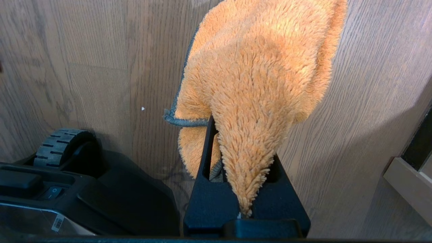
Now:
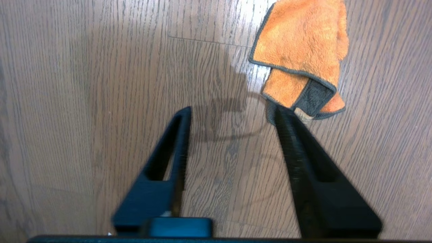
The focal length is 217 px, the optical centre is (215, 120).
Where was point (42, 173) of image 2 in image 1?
[78, 50]
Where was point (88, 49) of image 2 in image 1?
out of view
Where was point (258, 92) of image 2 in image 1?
out of view
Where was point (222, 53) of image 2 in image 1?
out of view
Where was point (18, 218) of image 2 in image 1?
[58, 100]
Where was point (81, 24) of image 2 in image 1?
out of view
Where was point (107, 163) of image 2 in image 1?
[140, 34]
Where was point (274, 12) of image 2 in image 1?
out of view
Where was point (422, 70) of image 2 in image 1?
out of view
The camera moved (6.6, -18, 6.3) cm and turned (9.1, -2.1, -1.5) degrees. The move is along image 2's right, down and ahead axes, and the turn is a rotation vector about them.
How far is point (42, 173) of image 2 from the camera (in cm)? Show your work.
Match in image 1: (78, 50)
Lens distortion: small
Corrected for the turn = (78, 50) rotated by (-9.1, 2.1, 1.5) degrees = (95, 84)
Shift in y = 84 - 173 = -89 px
Pixels from centre = 84 - 120 = -36 px
Depth = (focal length * move down - pixels from centre * move ahead) / shift = (217 * (-18) - (-36) * 6.3) / (-89) = (-3906 - (-226.8)) / (-89) = -3679.2 / (-89) = 41.3 cm
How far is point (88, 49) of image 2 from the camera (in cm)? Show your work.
Match in image 1: out of view, so can't triangulate
Depth by eye ≈ 33.5 cm
